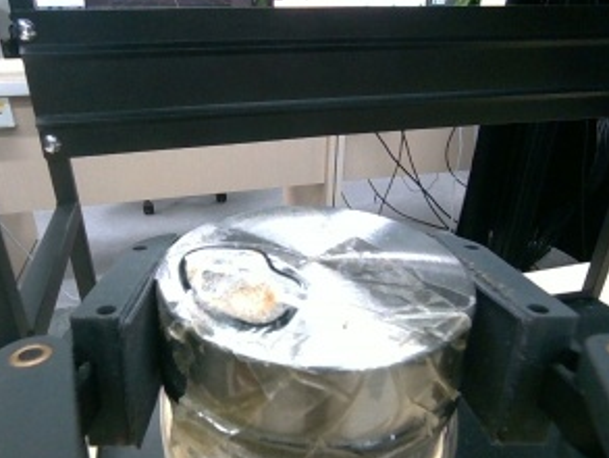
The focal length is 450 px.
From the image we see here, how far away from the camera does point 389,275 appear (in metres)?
0.085

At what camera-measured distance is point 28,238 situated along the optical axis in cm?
160.9

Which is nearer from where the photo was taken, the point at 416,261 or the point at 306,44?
the point at 416,261

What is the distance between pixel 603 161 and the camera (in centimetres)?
122.9

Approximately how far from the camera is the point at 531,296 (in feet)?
0.256

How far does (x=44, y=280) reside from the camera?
0.156 metres

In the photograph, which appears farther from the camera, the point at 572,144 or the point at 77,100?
the point at 572,144

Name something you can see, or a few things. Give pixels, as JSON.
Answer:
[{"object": "silver-lidded jar", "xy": [314, 327]}]

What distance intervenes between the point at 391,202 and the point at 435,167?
472 mm

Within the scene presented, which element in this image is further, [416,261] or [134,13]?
[134,13]

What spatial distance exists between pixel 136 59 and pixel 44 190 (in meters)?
1.333

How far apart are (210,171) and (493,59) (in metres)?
1.290

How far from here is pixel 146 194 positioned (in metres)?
1.442

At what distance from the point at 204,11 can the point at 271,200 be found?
2.164 meters

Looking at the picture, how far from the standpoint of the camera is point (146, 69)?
0.207 m

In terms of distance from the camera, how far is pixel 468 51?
0.856 ft

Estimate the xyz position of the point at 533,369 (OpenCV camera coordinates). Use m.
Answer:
(0.036, 0.022, 0.074)

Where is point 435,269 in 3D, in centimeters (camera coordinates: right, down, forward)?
(2.5, 0.8, 8.8)
